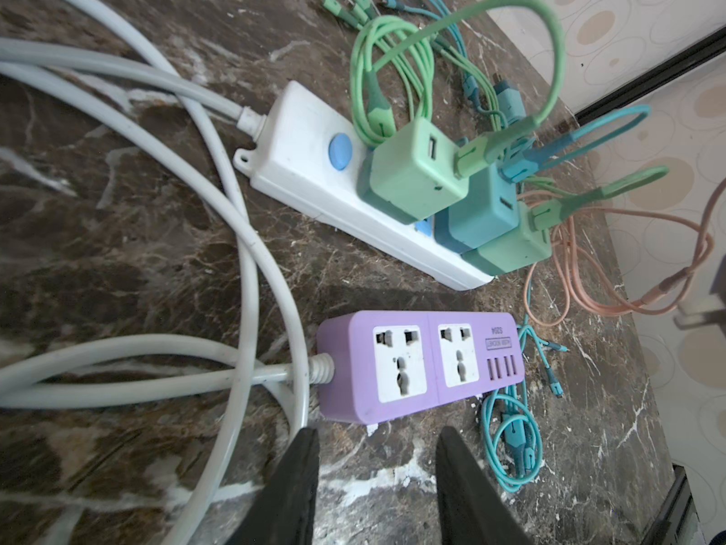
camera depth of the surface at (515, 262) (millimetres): 206
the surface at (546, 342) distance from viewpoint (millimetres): 316
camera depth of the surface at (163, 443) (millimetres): 117
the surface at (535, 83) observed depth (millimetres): 545
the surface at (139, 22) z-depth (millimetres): 148
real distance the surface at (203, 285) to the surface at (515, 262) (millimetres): 189
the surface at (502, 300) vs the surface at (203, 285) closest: surface at (203, 285)
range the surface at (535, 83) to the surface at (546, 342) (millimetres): 471
